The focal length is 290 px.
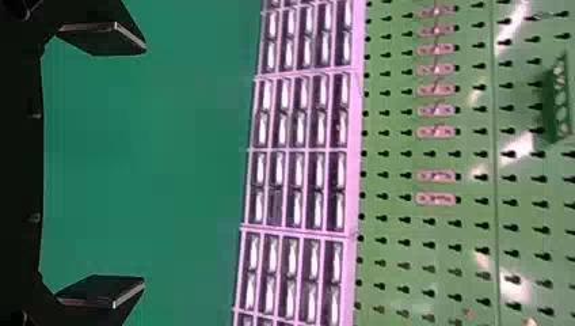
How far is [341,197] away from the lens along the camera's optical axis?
54.9 cm

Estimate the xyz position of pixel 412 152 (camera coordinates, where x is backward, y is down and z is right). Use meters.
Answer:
(-0.662, -0.029, 0.281)

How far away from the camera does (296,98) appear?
61.9cm

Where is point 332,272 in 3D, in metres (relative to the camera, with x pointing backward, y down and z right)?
(-0.529, 0.193, 0.079)

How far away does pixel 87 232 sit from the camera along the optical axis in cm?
30.8

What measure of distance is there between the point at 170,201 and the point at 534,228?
2.205ft

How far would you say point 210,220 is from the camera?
1.698 feet

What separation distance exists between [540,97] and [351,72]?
1.287ft

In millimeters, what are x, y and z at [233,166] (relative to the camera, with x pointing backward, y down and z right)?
(-589, 1, -111)

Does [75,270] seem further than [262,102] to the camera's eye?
No

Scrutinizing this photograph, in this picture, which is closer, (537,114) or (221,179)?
(221,179)

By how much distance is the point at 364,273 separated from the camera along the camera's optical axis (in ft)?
2.151

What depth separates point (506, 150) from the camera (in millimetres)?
599

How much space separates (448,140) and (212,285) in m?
0.570

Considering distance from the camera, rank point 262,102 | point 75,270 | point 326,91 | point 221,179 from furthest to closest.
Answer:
point 262,102 → point 326,91 → point 221,179 → point 75,270

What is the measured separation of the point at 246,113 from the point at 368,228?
1.236 ft

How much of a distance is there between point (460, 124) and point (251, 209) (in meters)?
0.490

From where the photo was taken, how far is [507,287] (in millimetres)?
561

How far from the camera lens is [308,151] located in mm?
587

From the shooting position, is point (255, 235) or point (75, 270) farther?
point (255, 235)

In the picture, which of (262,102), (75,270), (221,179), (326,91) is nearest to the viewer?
(75,270)

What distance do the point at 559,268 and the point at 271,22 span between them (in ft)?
2.492

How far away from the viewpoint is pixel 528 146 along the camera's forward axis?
587 millimetres
